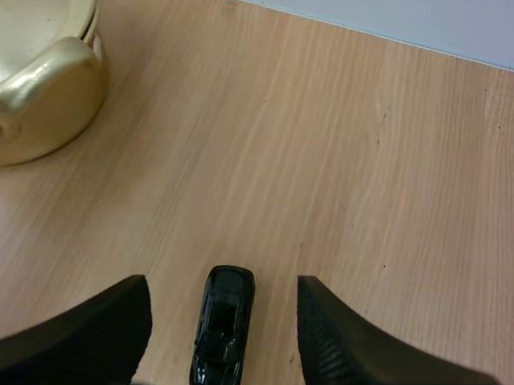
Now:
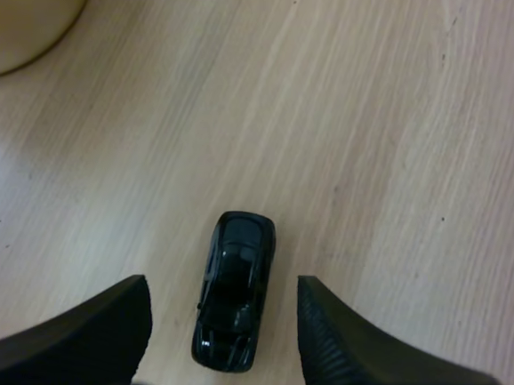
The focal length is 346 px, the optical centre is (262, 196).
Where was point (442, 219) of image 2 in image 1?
[383, 266]
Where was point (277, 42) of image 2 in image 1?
[253, 131]
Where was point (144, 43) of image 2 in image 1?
[148, 133]
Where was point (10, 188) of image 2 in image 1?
[36, 251]
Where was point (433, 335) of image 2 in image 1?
hidden
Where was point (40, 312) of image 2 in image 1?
hidden
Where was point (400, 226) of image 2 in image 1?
[352, 272]
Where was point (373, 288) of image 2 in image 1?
hidden
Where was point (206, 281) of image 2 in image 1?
[201, 321]
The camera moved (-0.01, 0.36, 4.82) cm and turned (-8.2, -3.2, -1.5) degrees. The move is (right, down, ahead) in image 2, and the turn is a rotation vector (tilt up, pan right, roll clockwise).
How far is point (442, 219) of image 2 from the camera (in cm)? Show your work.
Match in image 1: (383, 266)
Lens distortion: small
Without the rotation = (383, 266) rotated by (8.2, 3.2, 1.5) degrees = (401, 220)
Parallax in x = 401 − 442 = -41 px
Pixels from centre = 401 − 262 = 139 px
Depth = (focal length × move right − pixels from centre × move ahead) ÷ parallax = (346 × (-0.01) − 139 × 4.82) ÷ (-41) = (-3.46 − 669.98) ÷ (-41) = -673.44 ÷ (-41) = 16.4 cm
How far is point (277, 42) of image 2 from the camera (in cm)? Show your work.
Match in image 1: (253, 131)
Lens distortion: small
Without the rotation = (253, 131) rotated by (8.2, 3.2, 1.5) degrees = (275, 78)
Parallax in y = 78 − 42 = 36 px
Pixels from centre = 78 − 196 = -118 px
Depth = (focal length × move down − pixels from centre × move ahead) ÷ parallax = (346 × 0.36 − (-118) × 4.82) ÷ 36 = (124.56 − (-568.76)) ÷ 36 = 693.32 ÷ 36 = 19.3 cm
